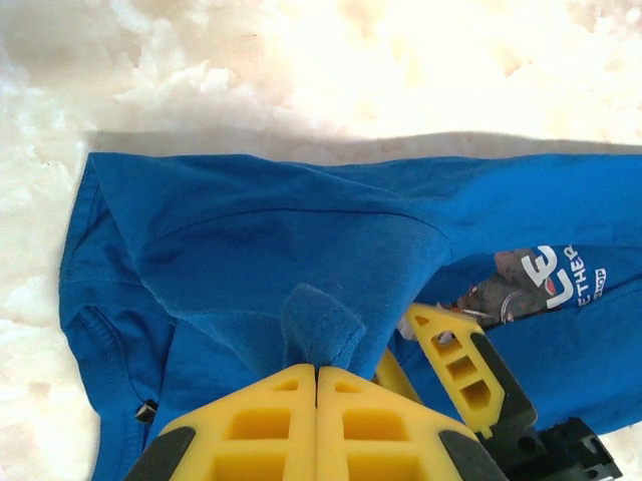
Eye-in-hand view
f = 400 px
Please tell me the depth of the point at <308, 417> as seen from the camera.
2.7in.
What's the distance to the point at <164, 434> from the camera position?
2.5in.
which is deeper the point at <462, 217> or the point at <114, 179>
The point at <462, 217>.
distance from camera to the point at <196, 86>?
9.8in.
Say the depth of the point at <76, 198>.
9.1in.
